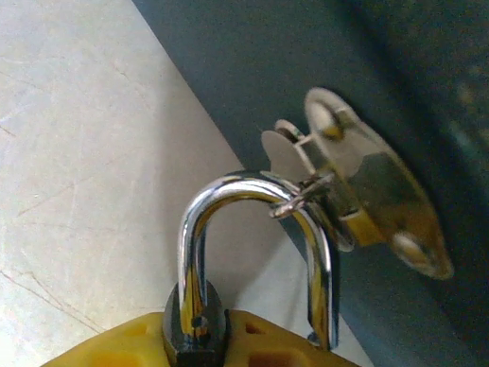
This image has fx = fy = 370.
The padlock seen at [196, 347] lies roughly 22 mm from the fingertips.
